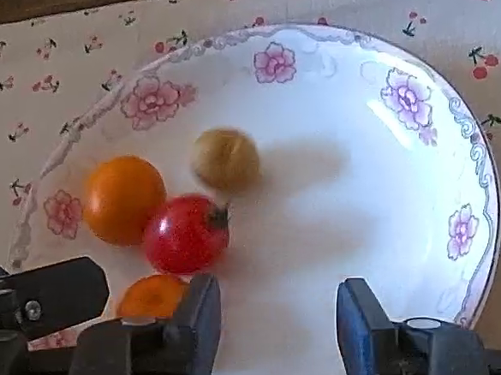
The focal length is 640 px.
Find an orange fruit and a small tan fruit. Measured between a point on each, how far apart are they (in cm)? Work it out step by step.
Orange fruit: at (124, 198), depth ≈ 23.8 cm
Small tan fruit: at (224, 157), depth ≈ 25.0 cm
Difference across the image ≈ 4.0 cm
Depth difference = 25.0 - 23.8 = 1.2 cm
Distance = √(difference across the image² + depth difference²) = √(4.0² + 1.2²) = 4.2 cm
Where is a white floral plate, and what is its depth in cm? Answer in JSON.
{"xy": [355, 80], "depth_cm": 25.7}
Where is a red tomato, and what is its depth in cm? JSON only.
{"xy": [186, 232], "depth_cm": 21.8}
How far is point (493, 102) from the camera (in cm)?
25.6
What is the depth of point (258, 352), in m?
0.215
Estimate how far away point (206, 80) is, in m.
0.280
